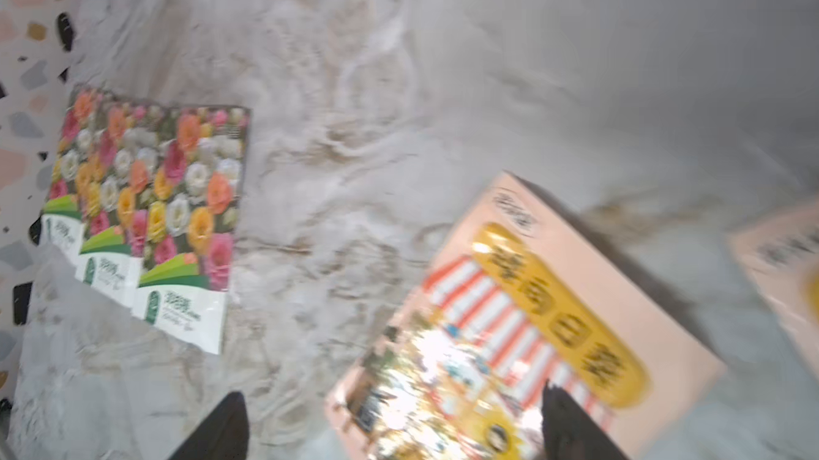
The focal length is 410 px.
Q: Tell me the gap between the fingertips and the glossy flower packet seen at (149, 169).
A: around 36.2cm
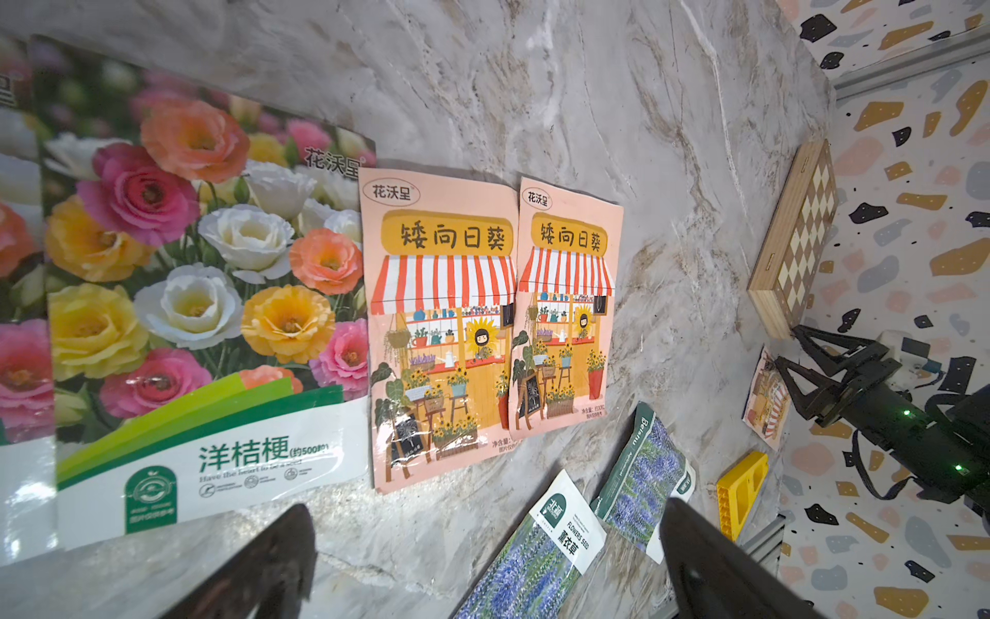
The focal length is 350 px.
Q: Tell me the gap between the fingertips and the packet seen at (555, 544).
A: around 24.3cm
